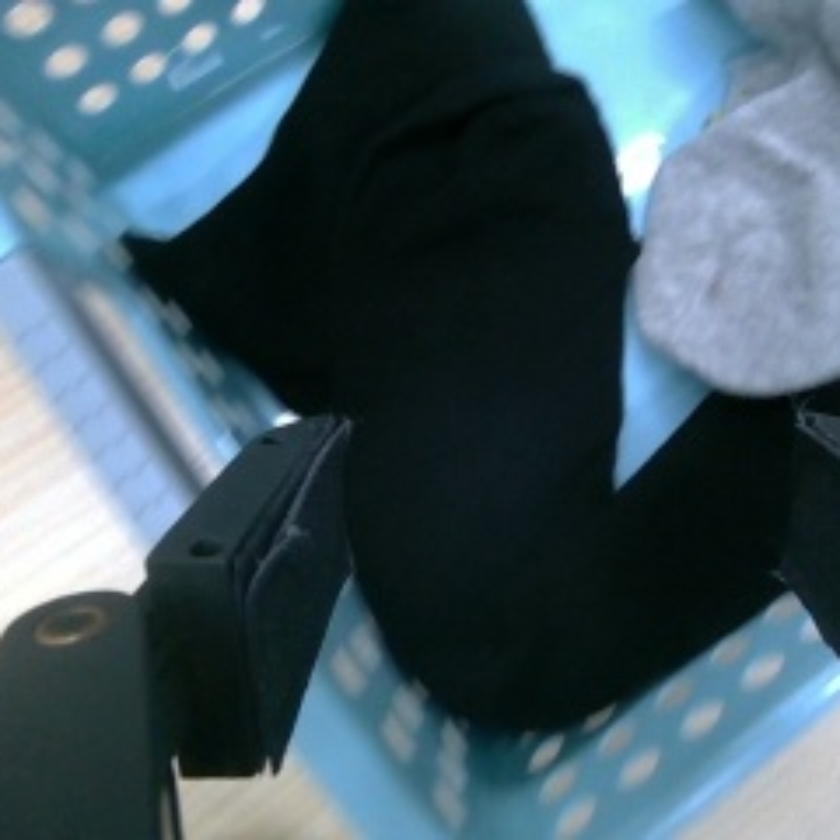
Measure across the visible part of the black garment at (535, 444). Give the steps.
Actual span ≈ 17.6 cm
Endpoints: (301, 91), (680, 663)
Span in pixels = √((680 - 301)² + (663 - 91)²) = 686 px
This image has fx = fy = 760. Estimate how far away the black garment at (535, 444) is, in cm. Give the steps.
Distance from the camera = focal length · actual span / span in pixels = 760 · 17.6 / 686 = 19.5 cm
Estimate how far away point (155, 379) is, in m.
0.150
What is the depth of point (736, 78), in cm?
22.4
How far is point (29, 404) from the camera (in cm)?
20.4
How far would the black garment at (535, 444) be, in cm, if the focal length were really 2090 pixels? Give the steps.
Distance from the camera = focal length · actual span / span in pixels = 2090 · 17.6 / 686 = 53.6 cm
